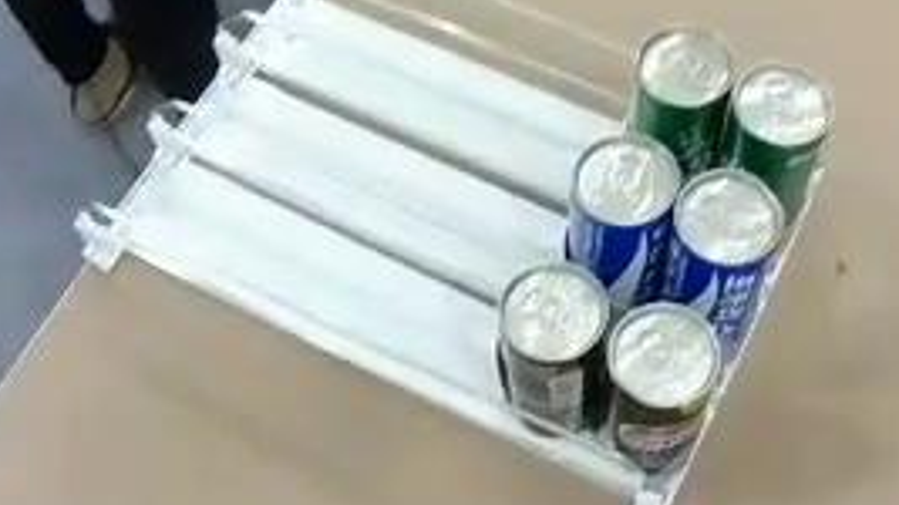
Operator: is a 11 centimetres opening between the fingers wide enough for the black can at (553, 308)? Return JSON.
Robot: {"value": true}
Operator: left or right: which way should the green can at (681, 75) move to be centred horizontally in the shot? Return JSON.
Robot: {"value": "left"}
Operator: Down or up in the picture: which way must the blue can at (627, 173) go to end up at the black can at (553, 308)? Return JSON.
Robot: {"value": "down"}
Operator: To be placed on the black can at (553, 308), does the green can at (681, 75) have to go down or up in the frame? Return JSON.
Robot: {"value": "down"}
